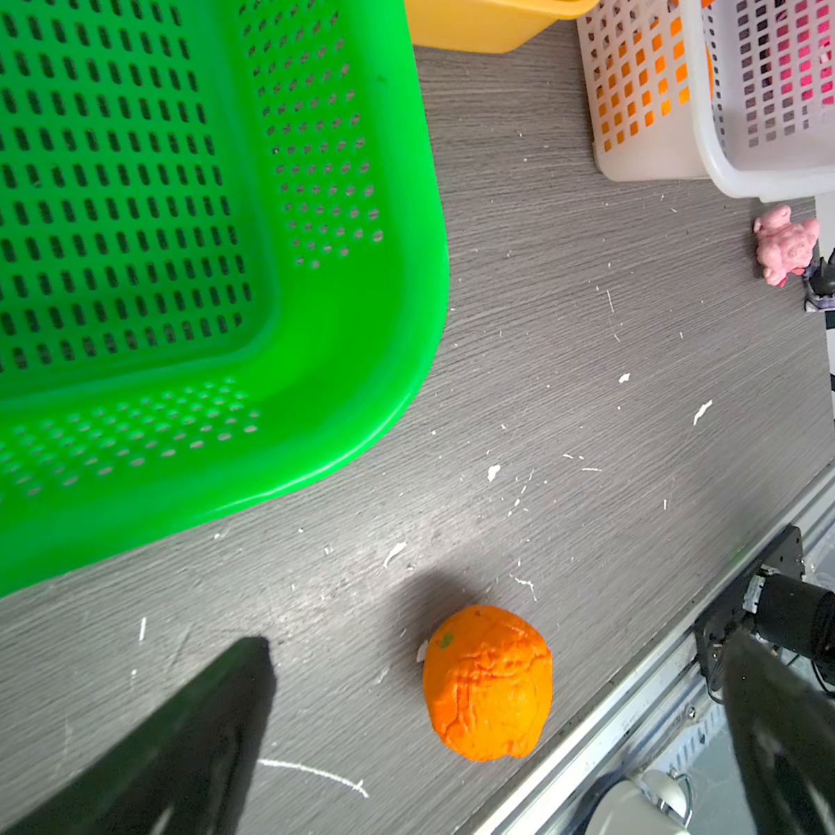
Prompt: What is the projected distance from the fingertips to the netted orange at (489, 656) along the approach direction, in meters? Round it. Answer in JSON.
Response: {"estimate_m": 0.09}

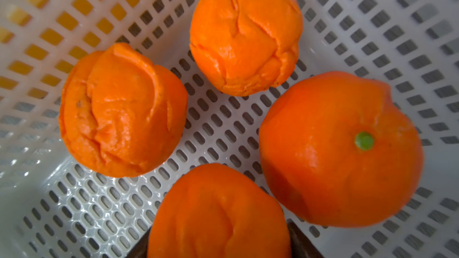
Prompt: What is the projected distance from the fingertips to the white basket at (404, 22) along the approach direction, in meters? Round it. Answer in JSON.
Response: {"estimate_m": 0.05}

